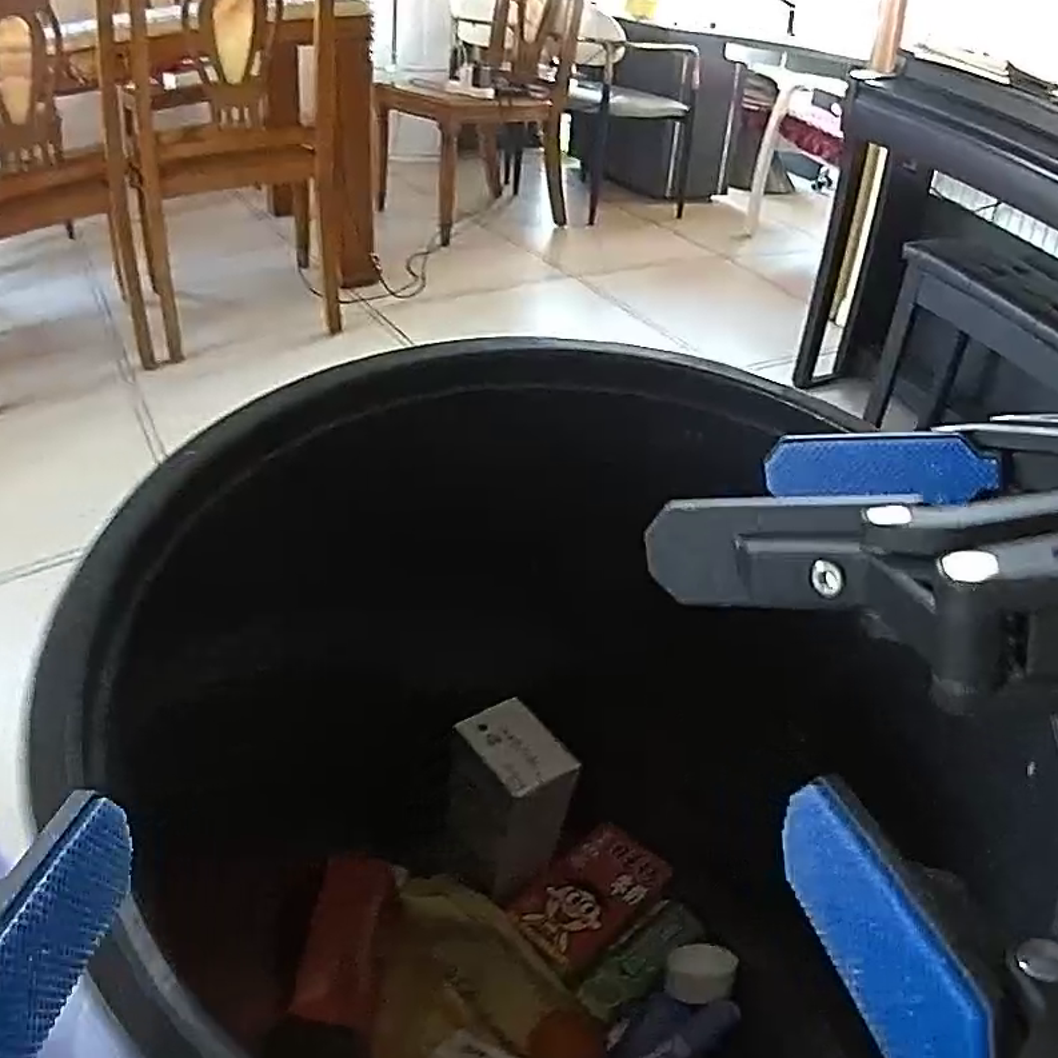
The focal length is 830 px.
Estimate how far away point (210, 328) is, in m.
1.93
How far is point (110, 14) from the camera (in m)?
1.23
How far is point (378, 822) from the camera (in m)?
0.40
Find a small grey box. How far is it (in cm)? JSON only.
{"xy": [514, 795], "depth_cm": 35.4}
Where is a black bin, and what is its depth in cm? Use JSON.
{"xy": [262, 435], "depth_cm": 24.0}
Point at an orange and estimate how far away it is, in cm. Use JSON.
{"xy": [565, 1045], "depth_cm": 35.7}
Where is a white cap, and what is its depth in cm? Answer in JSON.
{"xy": [702, 973], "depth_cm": 37.1}
